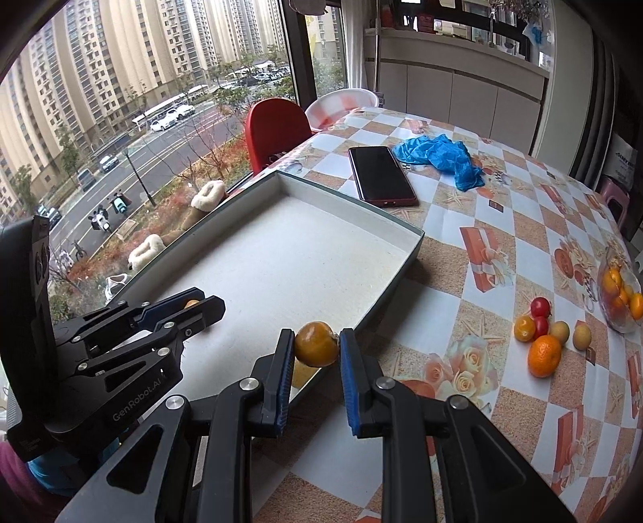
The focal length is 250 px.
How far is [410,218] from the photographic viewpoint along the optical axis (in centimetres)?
27.9

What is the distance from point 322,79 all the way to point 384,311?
64.24 inches

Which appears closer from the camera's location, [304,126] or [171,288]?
[171,288]

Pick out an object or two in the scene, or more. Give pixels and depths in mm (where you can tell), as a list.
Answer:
- tablecloth [462, 282]: 216 mm
- orange fruit [316, 343]: 114 mm
- glass bowl [615, 300]

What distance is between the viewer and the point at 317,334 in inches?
4.56

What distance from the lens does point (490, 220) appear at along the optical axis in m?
0.263

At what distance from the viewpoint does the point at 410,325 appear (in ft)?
0.655

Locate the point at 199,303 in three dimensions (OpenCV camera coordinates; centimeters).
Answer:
(-7.9, 1.9, 15.4)

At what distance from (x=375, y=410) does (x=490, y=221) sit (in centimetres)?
30.9

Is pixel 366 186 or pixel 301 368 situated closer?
pixel 301 368

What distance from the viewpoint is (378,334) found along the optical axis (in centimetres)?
19.9

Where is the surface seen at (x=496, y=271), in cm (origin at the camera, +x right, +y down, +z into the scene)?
(19.7, -0.4, 21.7)

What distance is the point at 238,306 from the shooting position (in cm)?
22.4

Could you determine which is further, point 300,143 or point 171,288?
point 300,143

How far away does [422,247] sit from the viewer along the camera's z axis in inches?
9.82

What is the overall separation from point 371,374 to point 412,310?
139 millimetres

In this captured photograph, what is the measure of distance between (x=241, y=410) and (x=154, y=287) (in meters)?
0.246

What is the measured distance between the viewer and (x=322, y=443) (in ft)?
0.495
